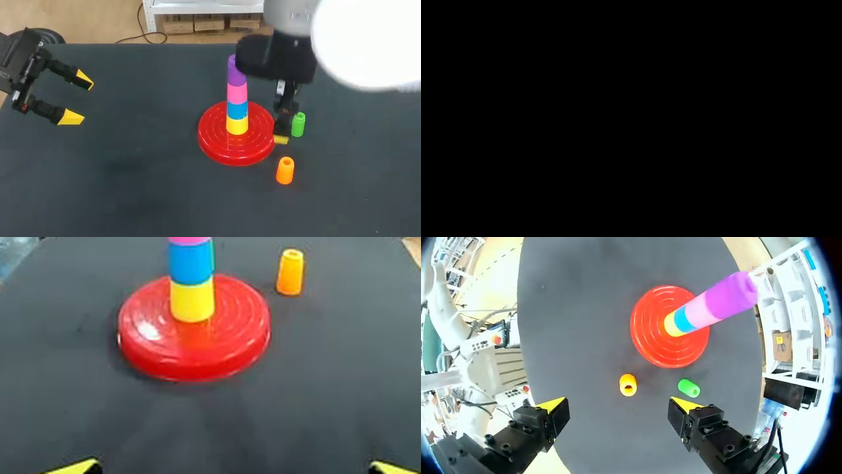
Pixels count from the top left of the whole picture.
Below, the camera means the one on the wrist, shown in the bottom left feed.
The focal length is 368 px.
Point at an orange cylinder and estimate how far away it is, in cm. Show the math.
Position in the image: (289, 272)
Edge pixels: (288, 296), (295, 249)
Apparent size = sqrt((295 - 288)^2 + (296 - 249)^2) = 48 px
Actual size ≈ 6.2 cm
Distance from the camera = focal length * actual size / apparent size = 368 * 6.2 / 48 = 47.5 cm
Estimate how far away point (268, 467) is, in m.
0.285
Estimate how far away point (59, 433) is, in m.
0.299
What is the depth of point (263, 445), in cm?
30.3
